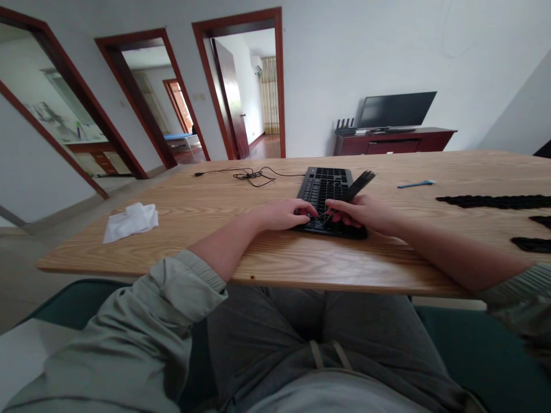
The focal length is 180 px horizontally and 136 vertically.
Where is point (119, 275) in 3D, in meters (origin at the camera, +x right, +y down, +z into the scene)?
(-0.268, 0.156, 0.290)

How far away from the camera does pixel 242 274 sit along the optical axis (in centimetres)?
27.3

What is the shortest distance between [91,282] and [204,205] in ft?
2.178

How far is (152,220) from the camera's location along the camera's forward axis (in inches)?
16.10

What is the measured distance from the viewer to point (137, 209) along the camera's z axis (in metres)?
0.444

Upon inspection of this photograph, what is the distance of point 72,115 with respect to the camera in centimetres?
231.7

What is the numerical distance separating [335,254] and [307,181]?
0.309 meters

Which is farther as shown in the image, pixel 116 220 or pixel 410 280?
pixel 116 220

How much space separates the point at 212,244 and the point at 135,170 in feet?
10.117

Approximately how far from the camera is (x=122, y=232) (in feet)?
1.228

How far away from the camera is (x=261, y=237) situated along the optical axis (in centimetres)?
34.4

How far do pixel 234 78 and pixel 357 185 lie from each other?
3171 mm

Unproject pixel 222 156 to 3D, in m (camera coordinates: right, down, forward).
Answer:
(-0.812, -0.990, 2.613)

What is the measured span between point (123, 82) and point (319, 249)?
10.590ft

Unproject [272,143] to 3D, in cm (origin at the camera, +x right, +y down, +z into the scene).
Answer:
(-11.0, -275.2, 578.7)

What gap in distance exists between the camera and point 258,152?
4931 millimetres

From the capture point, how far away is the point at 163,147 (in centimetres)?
271.7

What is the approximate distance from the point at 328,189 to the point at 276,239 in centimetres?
25.7

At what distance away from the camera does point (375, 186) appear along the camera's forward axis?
1.723ft
